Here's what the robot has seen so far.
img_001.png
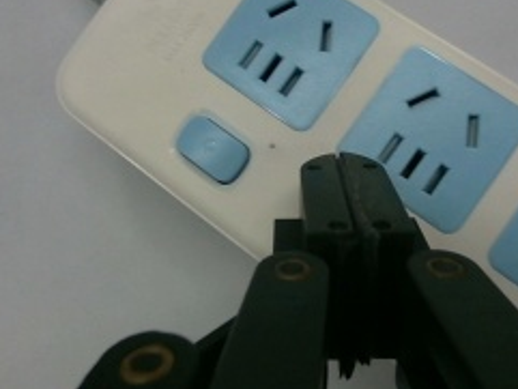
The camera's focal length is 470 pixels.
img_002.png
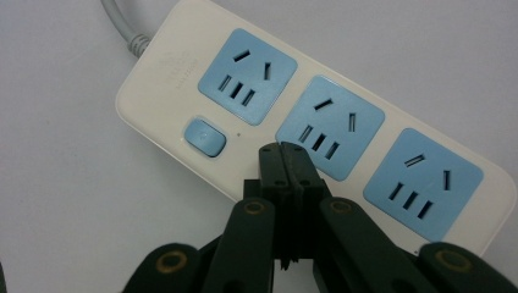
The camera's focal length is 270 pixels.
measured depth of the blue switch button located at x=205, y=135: 11.6 centimeters
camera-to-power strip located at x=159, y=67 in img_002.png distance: 12.4 centimeters
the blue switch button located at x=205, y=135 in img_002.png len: 1.8 centimeters
